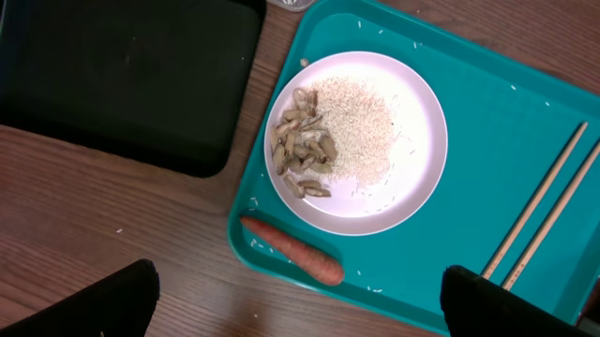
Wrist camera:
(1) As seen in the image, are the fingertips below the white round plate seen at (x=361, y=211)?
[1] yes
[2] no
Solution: [1]
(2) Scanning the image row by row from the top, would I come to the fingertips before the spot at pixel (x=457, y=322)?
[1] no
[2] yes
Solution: [2]
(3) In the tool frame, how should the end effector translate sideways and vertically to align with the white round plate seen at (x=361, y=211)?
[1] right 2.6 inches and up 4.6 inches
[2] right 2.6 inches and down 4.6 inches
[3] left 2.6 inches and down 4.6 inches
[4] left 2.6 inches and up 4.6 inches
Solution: [2]
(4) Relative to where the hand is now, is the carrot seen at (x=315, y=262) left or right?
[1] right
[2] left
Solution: [1]
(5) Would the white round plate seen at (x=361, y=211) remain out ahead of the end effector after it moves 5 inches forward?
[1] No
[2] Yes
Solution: [2]
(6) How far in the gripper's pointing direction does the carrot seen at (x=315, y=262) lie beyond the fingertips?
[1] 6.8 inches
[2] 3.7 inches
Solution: [1]
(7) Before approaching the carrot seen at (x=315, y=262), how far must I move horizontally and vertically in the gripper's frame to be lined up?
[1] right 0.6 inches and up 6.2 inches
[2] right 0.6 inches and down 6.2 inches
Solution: [2]
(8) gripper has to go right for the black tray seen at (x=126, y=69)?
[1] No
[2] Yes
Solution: [1]
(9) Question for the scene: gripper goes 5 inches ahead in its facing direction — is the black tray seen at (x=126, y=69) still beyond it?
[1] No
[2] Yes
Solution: [2]
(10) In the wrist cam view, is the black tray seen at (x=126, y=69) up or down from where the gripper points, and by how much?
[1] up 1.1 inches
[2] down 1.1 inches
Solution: [1]
